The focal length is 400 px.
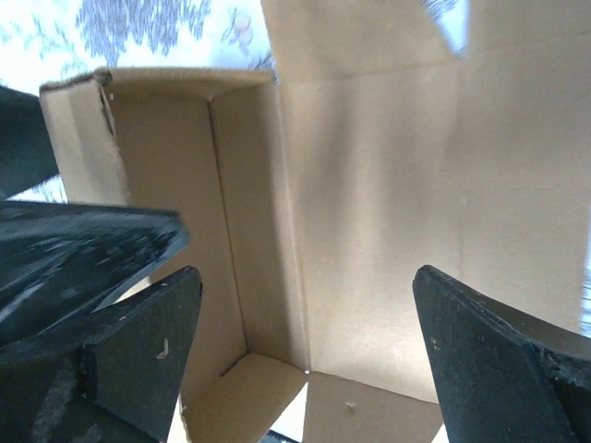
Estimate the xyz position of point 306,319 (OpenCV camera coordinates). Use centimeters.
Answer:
(0.7, 6.0, 24.3)

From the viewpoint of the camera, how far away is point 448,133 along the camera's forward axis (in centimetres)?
17.2

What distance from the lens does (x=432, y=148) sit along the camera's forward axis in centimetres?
17.7

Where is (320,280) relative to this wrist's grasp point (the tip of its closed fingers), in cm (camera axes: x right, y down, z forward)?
(1.0, 1.4, 8.0)

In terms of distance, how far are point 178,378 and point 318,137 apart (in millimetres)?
131

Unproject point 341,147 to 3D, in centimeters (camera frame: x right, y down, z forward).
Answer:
(2.3, -3.7, 20.0)

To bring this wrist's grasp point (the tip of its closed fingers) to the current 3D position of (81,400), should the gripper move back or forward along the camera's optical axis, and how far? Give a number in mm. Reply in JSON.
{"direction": "back", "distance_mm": 75}

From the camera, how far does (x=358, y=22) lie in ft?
0.59

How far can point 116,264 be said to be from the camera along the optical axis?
13.5 centimetres

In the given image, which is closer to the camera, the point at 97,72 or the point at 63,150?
the point at 97,72

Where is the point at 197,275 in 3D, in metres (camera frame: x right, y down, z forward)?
(-0.035, 0.020, 0.145)

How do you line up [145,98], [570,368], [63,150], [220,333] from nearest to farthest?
[570,368]
[63,150]
[145,98]
[220,333]

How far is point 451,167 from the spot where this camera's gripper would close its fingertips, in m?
0.08

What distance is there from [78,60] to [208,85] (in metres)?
0.14

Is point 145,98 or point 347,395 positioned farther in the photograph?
point 347,395

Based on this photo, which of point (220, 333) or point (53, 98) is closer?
point (53, 98)

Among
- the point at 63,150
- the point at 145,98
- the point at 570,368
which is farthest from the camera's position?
the point at 145,98

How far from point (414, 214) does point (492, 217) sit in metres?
0.04

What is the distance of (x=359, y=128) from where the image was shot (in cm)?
19.2

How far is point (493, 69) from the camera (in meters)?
0.16

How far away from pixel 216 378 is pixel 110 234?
15.4 centimetres

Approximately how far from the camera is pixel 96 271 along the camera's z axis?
0.433 feet

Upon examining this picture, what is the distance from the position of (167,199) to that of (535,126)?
0.572 ft

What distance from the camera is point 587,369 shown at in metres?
0.06

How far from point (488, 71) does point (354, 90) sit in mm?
58

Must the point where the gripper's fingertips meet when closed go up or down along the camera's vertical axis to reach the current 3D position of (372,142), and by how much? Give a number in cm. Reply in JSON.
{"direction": "up", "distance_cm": 5.8}

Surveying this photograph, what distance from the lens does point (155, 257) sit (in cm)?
14.3
